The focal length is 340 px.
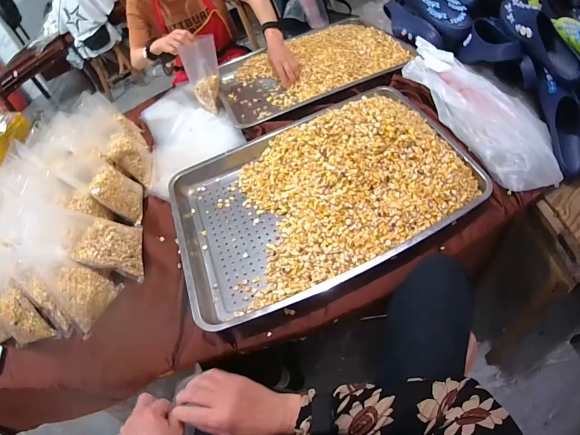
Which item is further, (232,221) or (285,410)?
(232,221)

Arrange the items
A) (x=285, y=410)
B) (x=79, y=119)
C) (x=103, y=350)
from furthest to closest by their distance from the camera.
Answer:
(x=79, y=119), (x=103, y=350), (x=285, y=410)

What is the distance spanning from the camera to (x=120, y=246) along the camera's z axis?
60.9cm

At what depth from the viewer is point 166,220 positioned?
70.4cm

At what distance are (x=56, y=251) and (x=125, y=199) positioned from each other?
19.9 cm

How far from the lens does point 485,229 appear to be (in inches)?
22.50

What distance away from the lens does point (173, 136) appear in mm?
884

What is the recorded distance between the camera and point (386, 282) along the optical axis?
0.514 m

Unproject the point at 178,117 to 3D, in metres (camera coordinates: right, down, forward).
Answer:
(-0.334, -0.305, 0.949)

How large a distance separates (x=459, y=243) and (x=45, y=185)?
0.913 m

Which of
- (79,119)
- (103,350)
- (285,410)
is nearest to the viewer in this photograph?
(285,410)

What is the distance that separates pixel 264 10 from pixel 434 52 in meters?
0.539

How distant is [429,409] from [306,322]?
27.0 cm

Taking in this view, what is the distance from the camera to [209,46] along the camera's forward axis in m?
0.824

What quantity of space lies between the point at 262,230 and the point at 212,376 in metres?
0.345

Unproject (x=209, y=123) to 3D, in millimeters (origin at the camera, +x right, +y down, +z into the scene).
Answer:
(-218, -260, 880)

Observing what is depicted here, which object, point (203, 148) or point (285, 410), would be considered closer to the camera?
point (285, 410)

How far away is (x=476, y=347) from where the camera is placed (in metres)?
0.831

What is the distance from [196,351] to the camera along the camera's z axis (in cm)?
51.9

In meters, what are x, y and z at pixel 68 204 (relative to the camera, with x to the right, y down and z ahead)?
(-0.515, -0.022, 0.663)

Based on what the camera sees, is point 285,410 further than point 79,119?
No

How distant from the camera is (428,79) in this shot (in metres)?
0.763

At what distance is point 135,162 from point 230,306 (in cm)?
43.8
